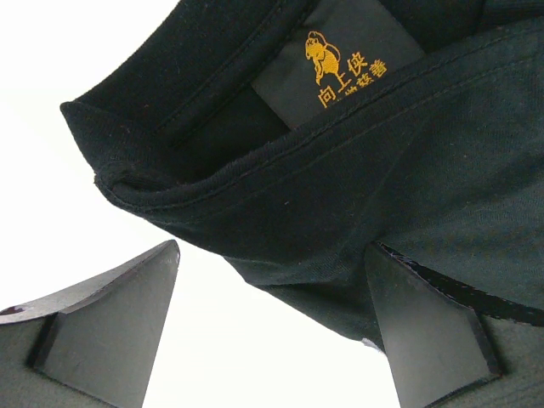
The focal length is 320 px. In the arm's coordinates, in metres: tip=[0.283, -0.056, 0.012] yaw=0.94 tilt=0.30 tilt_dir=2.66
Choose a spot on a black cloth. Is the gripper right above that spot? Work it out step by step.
Black cloth: pixel (423, 163)
Where the gripper would land: (272, 244)
Offset right in the image ~ 0.059 m
Offset up in the image ~ 0.042 m
Image right, in the arm's axes = (cos(yaw), sin(yaw)) = (cos(0.94), sin(0.94)) = (0.590, 0.808)
Image up, in the arm's axes = (-sin(yaw), cos(yaw)) = (-0.808, 0.590)
Move = offset right * image right + offset up * image up = 0.059 * (0.590, 0.808) + 0.042 * (-0.808, 0.590) = (0.001, 0.072) m
New position = tip + move = (0.283, -0.056) + (0.001, 0.072) = (0.284, 0.016) m
Distance to move = sqrt(0.001**2 + 0.072**2) = 0.072 m
Lined up (within 0.02 m)? 0.072 >= 0.02, so no
